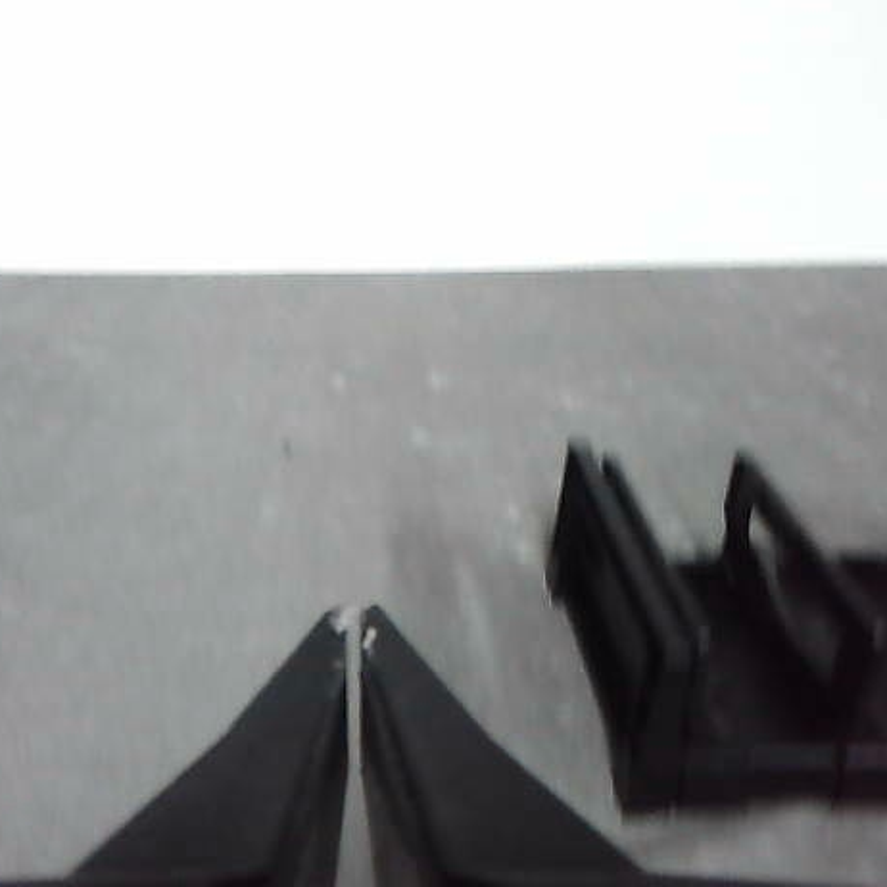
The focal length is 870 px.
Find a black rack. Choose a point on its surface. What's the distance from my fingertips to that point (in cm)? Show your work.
Where the fingertips would meet: pixel (361, 636), depth ≈ 12.3 cm
Black rack: pixel (724, 640), depth ≈ 35.6 cm
Ahead = object depth - fingertip depth = 35.6 - 12.3 = 23.3 cm
Right of the fingertips ≈ 15.0 cm
Down from the fingertips ≈ 5.7 cm
Straight-line distance = sqrt(ahead^2 + right^2 + down^2) = sqrt(23.3^2 + 15.0^2 + 5.7^2) = 28.3 cm
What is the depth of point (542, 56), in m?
0.647
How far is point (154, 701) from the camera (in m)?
0.340
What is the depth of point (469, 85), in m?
0.658
